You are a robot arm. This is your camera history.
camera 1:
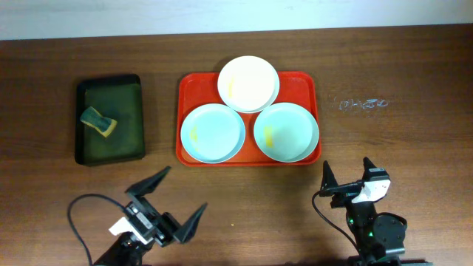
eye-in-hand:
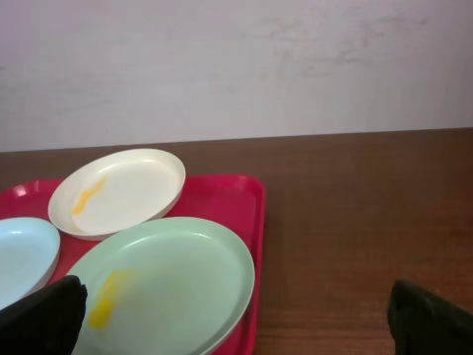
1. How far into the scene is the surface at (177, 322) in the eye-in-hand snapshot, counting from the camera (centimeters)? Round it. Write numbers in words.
Twenty-eight centimetres
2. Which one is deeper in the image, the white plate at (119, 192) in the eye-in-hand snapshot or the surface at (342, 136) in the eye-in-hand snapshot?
The surface at (342, 136) in the eye-in-hand snapshot
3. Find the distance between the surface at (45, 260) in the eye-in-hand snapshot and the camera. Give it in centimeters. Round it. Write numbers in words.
Thirty-six centimetres
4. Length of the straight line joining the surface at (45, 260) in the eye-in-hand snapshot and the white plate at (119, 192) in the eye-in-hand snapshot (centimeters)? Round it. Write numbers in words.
Thirteen centimetres
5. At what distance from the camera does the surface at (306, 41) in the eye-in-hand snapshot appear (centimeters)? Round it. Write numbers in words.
Fifty-four centimetres
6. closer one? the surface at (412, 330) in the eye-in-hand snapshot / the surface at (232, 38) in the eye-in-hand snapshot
The surface at (412, 330) in the eye-in-hand snapshot
